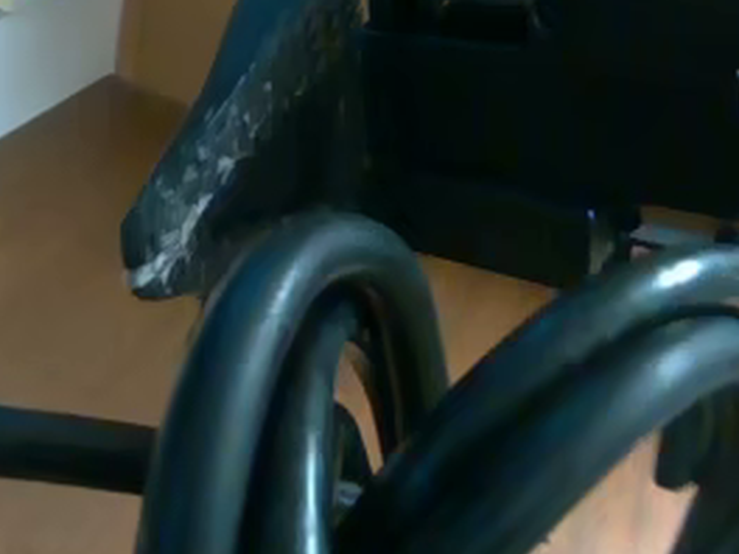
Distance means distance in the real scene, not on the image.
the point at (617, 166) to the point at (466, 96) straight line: 3 cm.
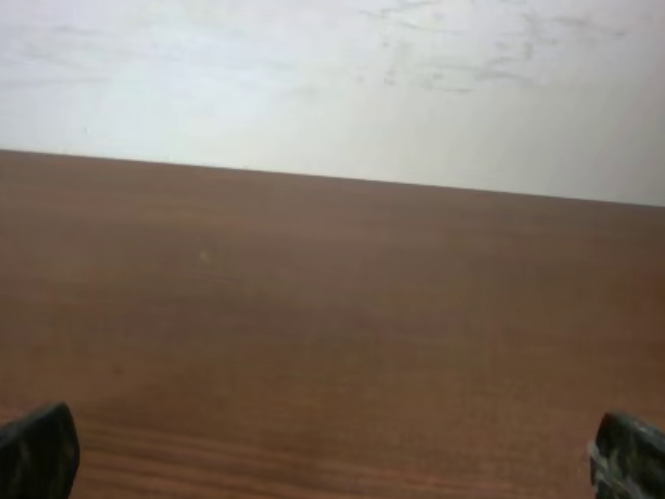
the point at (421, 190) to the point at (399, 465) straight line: 38 cm.
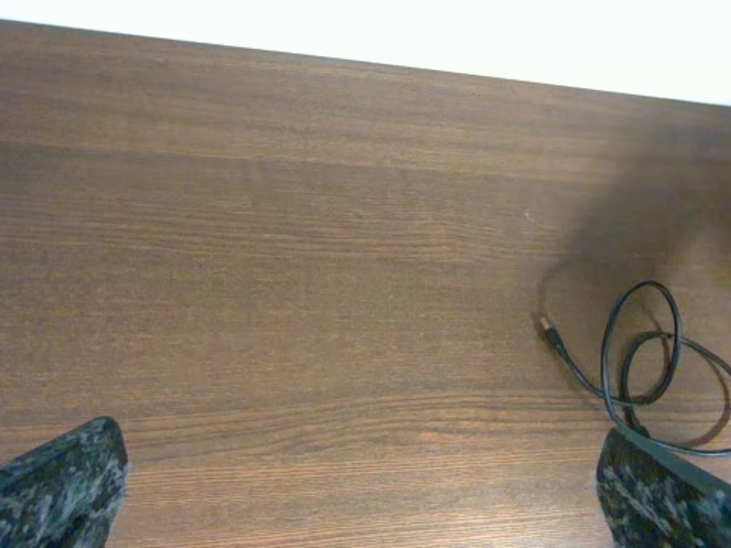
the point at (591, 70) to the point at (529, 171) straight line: 18 cm.
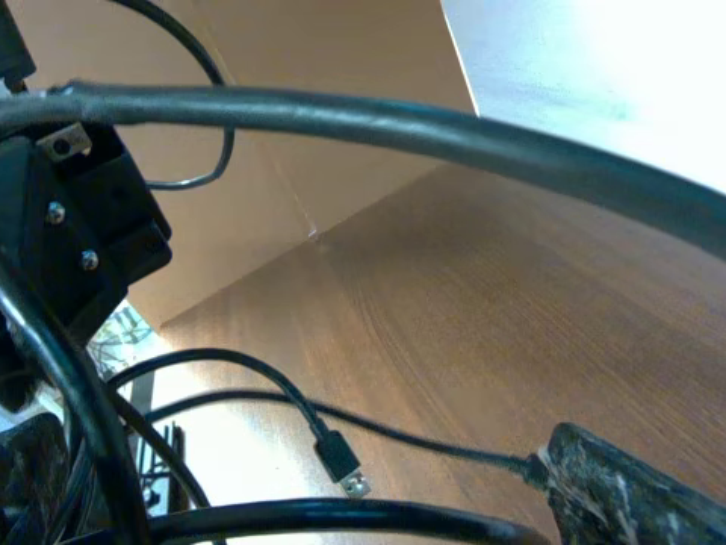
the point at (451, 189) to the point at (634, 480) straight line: 92 cm.
